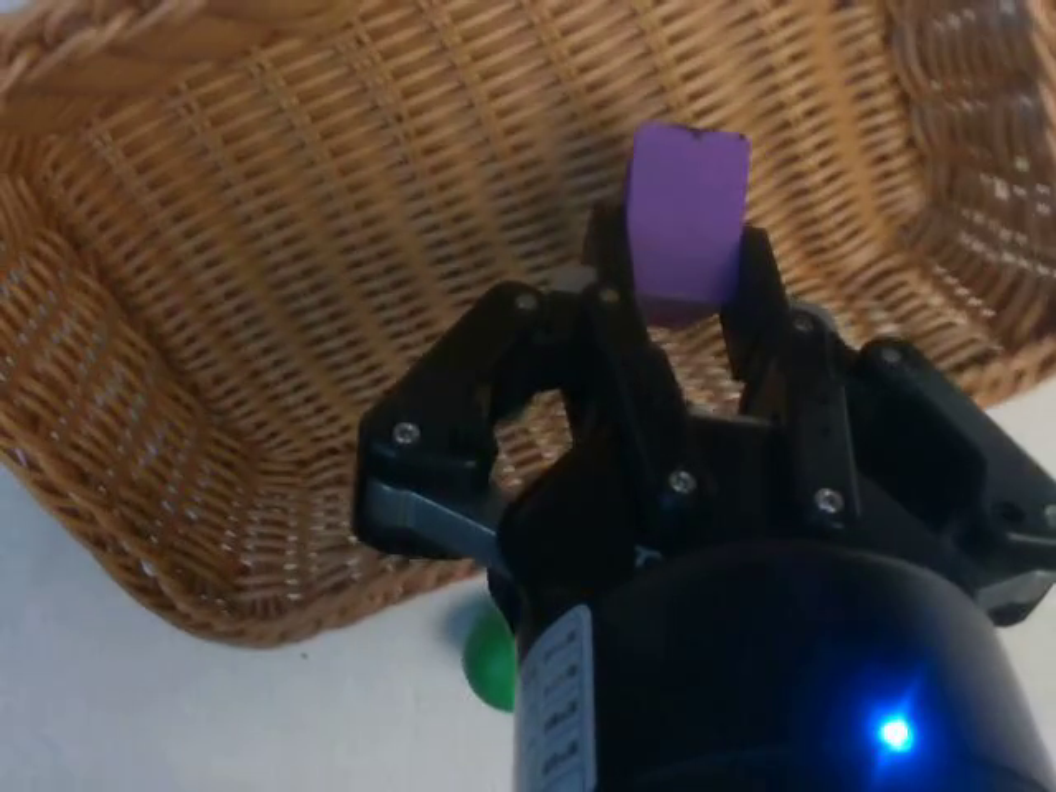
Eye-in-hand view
physical length of the block at 683,218: 1.7 inches
the block at 683,218 camera depth: 8.5 inches
required jaw opening for the block at 683,218: 1.0 inches
